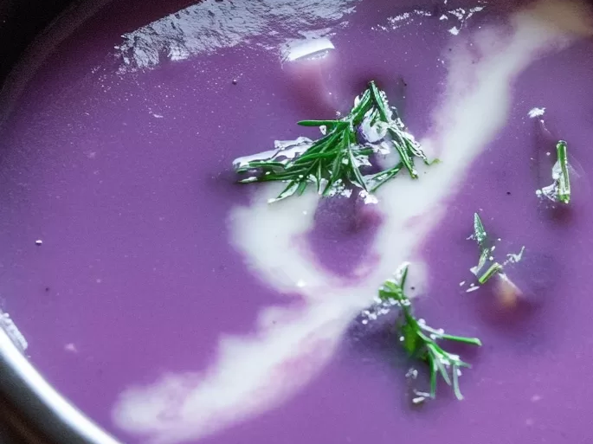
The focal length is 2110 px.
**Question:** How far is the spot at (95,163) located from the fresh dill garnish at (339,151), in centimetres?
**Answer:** 4.2 cm

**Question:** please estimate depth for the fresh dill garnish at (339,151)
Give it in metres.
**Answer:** 0.353 m

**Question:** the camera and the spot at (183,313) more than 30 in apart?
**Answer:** No

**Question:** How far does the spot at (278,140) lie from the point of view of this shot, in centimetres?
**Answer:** 36.1 cm

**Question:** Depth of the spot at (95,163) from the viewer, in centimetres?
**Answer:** 35.7 cm

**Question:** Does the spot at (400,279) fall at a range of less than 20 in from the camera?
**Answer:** Yes

